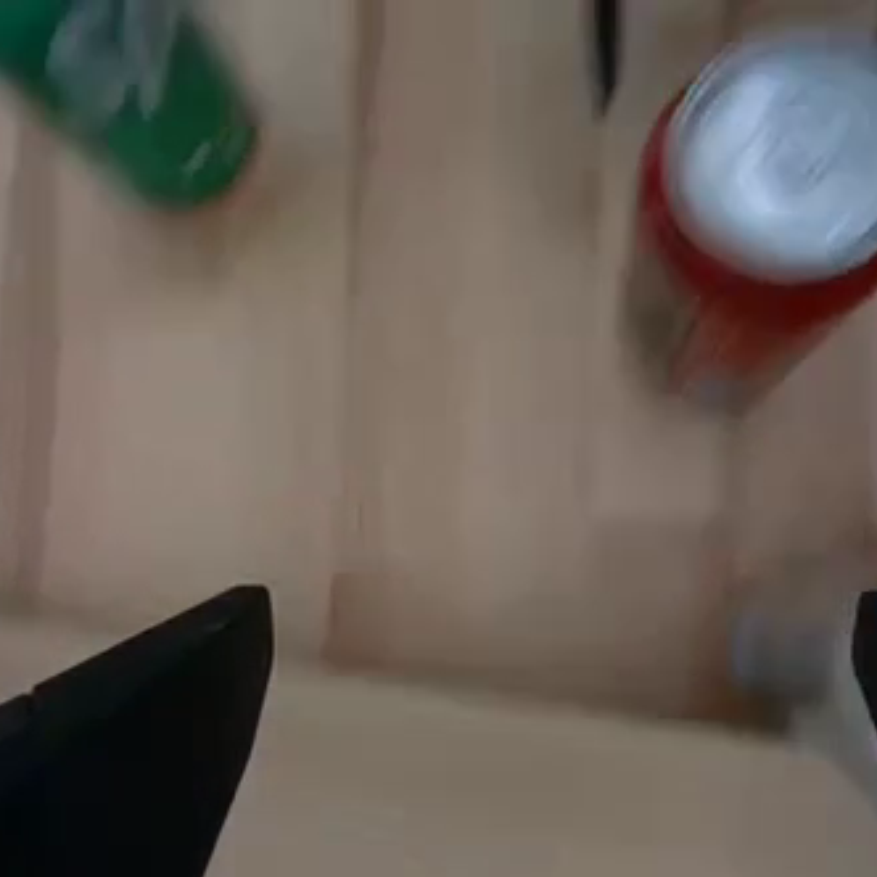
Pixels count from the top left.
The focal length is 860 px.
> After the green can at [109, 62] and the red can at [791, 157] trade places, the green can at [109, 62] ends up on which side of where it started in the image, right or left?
right
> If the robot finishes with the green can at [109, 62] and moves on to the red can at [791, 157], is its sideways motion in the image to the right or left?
right
